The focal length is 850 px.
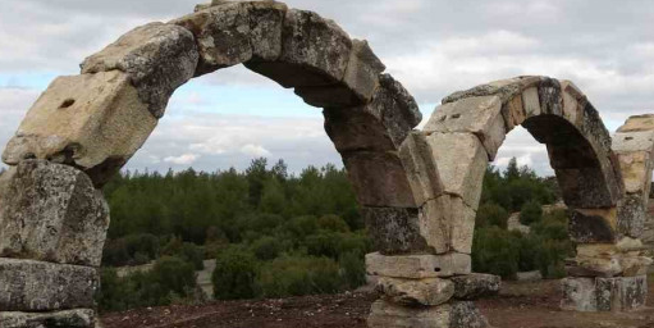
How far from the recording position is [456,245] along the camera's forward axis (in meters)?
7.94

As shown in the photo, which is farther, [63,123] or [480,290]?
[480,290]

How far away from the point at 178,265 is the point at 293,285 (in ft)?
6.61

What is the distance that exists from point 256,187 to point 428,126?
1551 centimetres

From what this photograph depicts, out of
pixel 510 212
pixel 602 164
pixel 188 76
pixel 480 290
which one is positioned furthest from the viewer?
pixel 510 212

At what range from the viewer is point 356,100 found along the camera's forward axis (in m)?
7.11

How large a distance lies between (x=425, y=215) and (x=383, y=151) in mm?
730

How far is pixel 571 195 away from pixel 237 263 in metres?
5.08

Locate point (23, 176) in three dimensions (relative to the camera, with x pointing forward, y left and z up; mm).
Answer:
(4826, 1675, -68)

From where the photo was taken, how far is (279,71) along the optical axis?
6693mm

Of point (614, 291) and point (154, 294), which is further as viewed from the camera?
point (154, 294)

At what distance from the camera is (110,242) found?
17.1 meters

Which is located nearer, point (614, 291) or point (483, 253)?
point (614, 291)

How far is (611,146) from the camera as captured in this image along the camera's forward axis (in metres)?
10.2

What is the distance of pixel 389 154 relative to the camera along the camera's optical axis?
7.52m

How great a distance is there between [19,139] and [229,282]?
7916mm

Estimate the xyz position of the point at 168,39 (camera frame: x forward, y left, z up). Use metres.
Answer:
(5.49, 1.01, 0.79)

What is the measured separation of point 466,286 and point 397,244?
2.55 ft

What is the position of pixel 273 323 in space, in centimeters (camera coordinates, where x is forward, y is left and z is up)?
(873, 55, -163)

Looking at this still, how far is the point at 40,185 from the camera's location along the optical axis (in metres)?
4.80

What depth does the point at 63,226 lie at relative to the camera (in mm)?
4872

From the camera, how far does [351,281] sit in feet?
44.3

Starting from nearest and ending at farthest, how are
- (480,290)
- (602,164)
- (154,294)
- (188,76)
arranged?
(188,76) < (480,290) < (602,164) < (154,294)
